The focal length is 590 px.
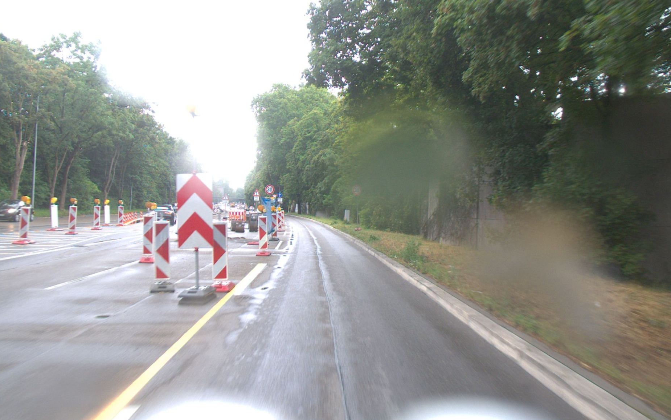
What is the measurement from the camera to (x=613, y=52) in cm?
722

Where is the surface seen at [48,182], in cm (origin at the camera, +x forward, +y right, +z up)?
(5628, -2745, 255)

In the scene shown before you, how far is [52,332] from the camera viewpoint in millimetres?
7260

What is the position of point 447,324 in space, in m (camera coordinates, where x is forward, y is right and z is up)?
(8.14, 1.56, -1.52)

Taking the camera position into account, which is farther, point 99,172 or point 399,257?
point 99,172

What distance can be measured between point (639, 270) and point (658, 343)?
22.7ft

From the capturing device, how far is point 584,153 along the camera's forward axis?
12.6m

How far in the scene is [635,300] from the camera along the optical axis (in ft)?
28.2

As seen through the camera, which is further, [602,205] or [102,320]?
[602,205]

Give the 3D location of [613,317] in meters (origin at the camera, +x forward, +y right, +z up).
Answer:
(7.58, 3.60, -1.33)

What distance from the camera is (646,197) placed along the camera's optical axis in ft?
46.4

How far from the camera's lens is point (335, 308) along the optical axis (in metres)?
9.37

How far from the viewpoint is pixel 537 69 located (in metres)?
14.8

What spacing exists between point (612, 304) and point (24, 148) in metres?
61.5

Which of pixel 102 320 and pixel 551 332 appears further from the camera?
pixel 102 320

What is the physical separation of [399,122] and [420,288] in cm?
1868

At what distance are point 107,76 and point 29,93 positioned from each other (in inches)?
277

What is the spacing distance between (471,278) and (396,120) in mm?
18220

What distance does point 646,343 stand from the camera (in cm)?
626

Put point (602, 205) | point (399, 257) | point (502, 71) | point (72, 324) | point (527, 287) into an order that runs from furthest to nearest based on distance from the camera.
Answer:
1. point (399, 257)
2. point (502, 71)
3. point (602, 205)
4. point (527, 287)
5. point (72, 324)

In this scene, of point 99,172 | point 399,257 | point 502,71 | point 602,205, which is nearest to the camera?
point 602,205

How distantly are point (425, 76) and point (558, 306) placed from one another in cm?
1107

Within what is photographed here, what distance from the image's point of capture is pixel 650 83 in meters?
8.15
